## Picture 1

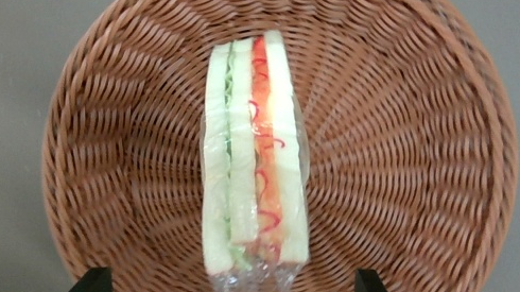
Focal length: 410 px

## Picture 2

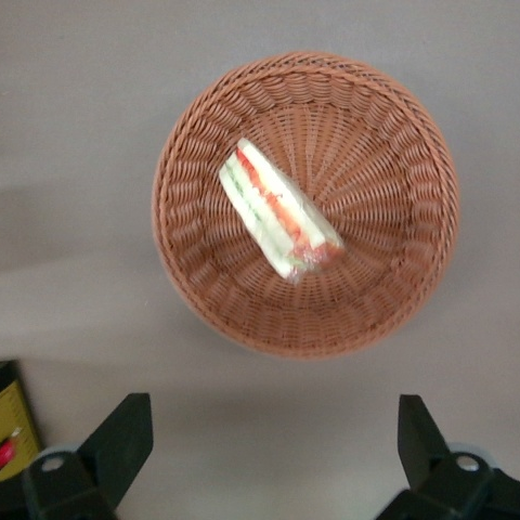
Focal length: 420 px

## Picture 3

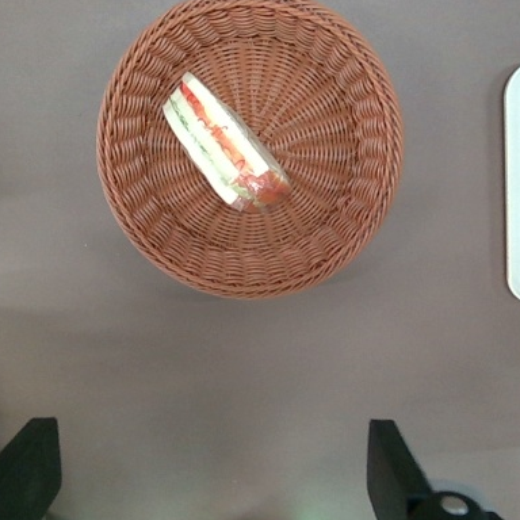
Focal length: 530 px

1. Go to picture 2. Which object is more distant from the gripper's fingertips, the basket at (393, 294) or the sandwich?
the basket
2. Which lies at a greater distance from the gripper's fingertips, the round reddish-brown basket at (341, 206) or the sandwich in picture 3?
the round reddish-brown basket
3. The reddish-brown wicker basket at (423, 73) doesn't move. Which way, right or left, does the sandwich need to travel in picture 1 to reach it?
right
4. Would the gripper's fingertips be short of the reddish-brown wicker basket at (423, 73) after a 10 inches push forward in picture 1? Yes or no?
no
